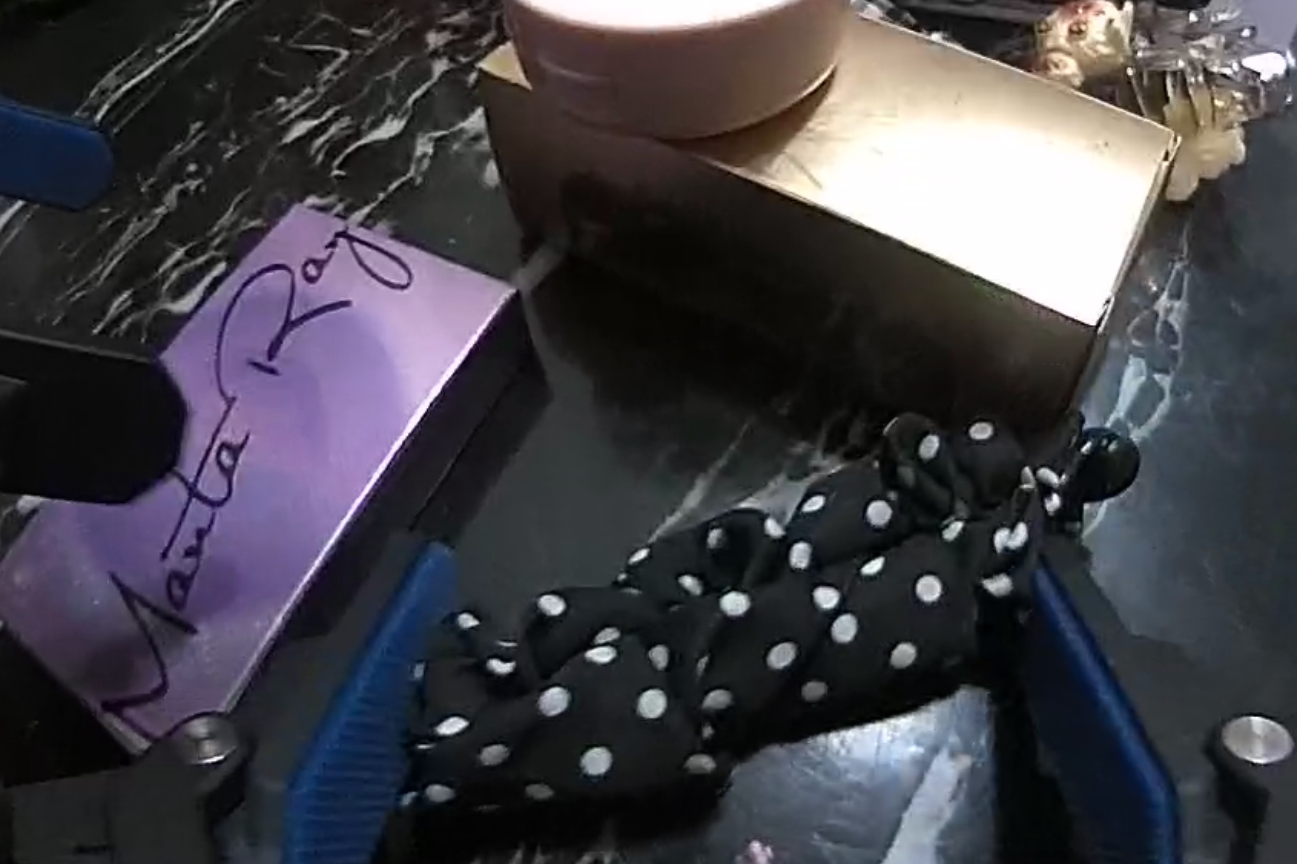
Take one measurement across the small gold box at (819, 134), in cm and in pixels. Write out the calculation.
Actual size ~ 5.0 cm
Opposite edges: (743, 325), (865, 20)
Size in the image = sqrt((865 - 743)**2 + (325 - 20)**2) = 328 px
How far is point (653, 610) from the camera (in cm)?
10.8
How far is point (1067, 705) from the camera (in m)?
0.091
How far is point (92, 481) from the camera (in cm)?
8.2
